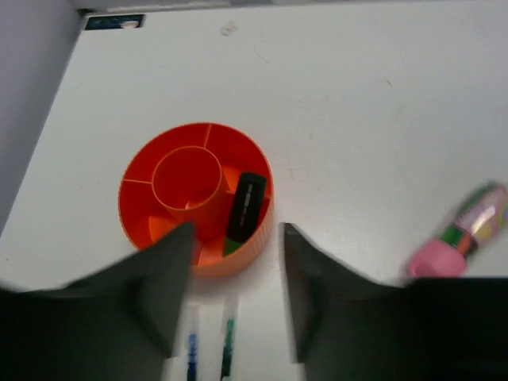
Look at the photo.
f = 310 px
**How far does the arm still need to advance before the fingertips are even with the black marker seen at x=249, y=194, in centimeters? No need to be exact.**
8

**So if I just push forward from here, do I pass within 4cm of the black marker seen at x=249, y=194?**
no

